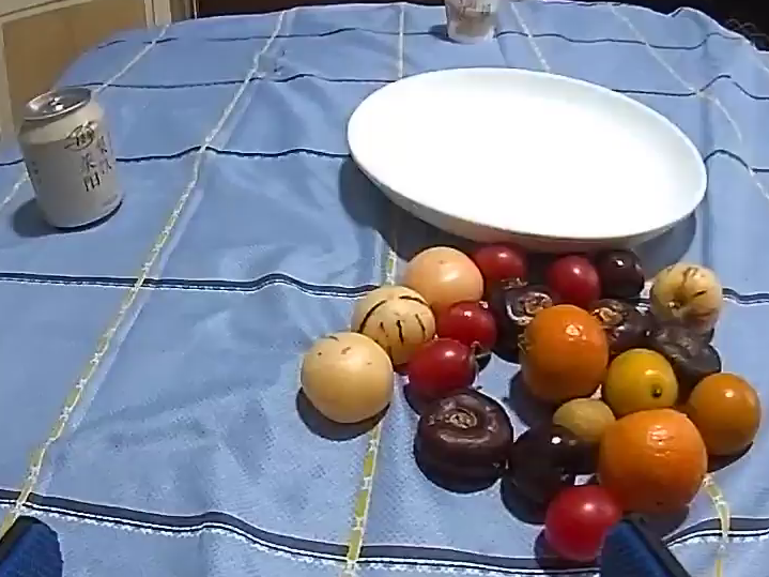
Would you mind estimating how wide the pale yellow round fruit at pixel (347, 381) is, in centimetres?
It's about 4.2 centimetres across.
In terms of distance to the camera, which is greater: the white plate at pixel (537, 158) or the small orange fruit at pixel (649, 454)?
Probably the white plate.
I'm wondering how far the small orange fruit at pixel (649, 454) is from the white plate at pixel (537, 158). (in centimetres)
The distance is about 29.7 centimetres.
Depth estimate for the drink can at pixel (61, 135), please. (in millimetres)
Maybe 401 millimetres.
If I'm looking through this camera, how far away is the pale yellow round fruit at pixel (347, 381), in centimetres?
Approximately 29.2 centimetres.
